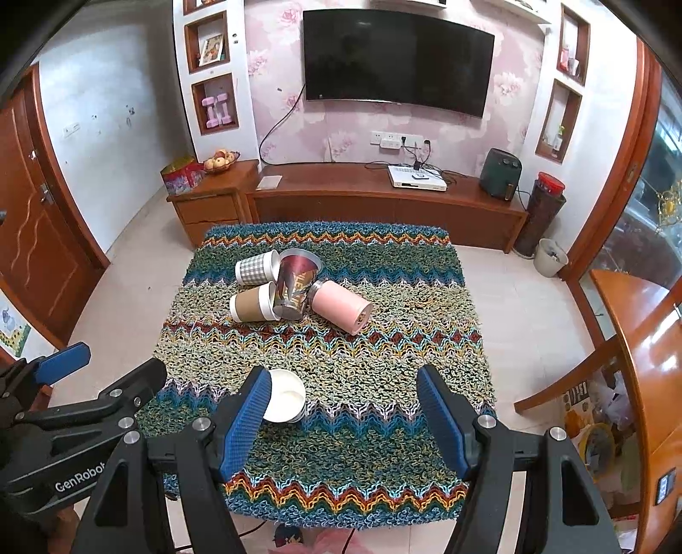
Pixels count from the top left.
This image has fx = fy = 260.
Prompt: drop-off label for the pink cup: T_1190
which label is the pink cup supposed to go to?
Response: T_1190

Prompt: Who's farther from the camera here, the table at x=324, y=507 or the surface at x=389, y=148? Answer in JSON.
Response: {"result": "surface at x=389, y=148"}

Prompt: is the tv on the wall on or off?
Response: The TV looks off, its screen is black.

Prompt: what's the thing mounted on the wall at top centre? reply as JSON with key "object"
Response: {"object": "television"}

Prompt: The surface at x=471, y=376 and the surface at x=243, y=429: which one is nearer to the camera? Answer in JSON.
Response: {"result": "surface at x=243, y=429"}

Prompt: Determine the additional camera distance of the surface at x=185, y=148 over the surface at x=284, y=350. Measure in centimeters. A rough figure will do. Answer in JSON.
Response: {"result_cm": 184}

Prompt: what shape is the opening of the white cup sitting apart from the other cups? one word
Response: Round

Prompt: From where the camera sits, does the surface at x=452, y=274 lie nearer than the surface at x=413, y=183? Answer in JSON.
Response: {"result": true}

